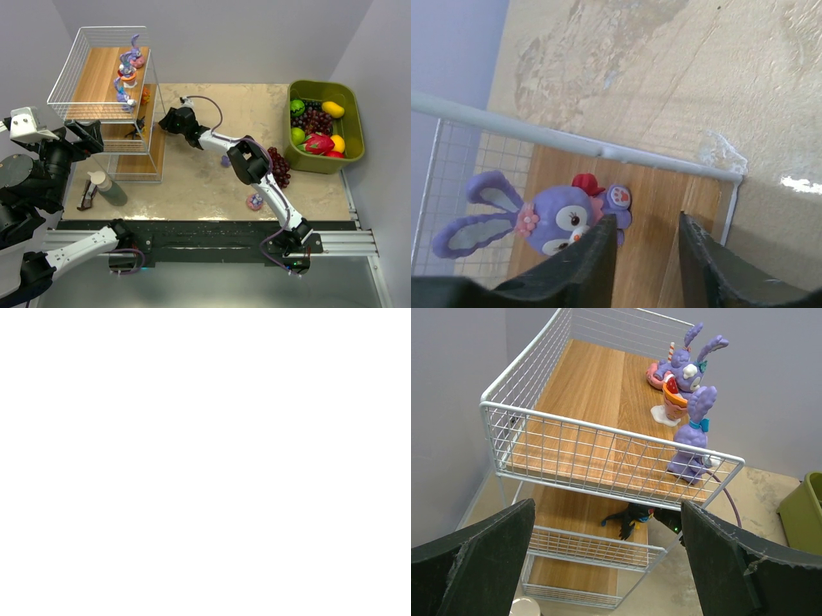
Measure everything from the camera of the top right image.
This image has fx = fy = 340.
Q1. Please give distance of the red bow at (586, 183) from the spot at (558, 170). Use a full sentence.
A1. The vector from the red bow at (586, 183) to the spot at (558, 170) has a length of 80 millimetres.

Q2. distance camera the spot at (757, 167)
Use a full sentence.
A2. From the lens, the spot at (757, 167) is about 146 millimetres away.

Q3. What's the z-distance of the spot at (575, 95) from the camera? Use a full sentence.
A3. The estimated depth of the spot at (575, 95) from the camera is 280 millimetres.

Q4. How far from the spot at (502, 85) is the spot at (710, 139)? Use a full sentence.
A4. The actual distance between the spot at (710, 139) and the spot at (502, 85) is close to 312 millimetres.

